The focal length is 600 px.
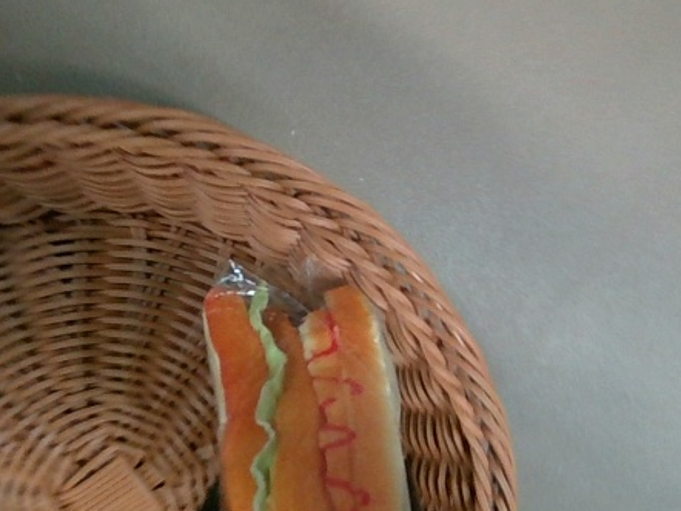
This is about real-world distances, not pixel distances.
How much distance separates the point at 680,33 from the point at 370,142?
14.4cm

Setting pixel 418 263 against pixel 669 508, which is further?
pixel 669 508

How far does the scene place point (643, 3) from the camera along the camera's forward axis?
0.241 m

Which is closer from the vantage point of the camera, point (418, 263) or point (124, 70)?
point (418, 263)

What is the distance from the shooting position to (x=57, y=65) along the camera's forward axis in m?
0.231

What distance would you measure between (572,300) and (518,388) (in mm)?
45

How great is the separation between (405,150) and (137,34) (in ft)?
0.364

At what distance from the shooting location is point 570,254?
0.825ft

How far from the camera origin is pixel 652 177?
25.0cm

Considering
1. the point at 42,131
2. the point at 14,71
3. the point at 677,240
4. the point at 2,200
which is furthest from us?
the point at 677,240

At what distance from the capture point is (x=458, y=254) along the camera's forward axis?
248 millimetres

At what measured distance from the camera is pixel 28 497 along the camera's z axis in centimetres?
23.2

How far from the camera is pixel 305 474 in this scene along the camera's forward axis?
0.419ft

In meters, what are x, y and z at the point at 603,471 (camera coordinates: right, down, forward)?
(0.121, 0.100, 0.264)

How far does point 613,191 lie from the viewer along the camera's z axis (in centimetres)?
24.9

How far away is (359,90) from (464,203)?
0.063m

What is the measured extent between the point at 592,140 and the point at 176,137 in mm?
169

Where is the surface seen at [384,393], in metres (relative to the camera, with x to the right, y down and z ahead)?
(0.011, 0.033, 0.143)

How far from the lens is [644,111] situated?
246 millimetres

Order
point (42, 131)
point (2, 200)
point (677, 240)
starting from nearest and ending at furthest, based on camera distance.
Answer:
point (42, 131)
point (2, 200)
point (677, 240)

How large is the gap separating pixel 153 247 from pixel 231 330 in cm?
7.7

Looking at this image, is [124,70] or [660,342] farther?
[660,342]

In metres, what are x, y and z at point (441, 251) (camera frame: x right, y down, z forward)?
(0.043, -0.002, 0.248)
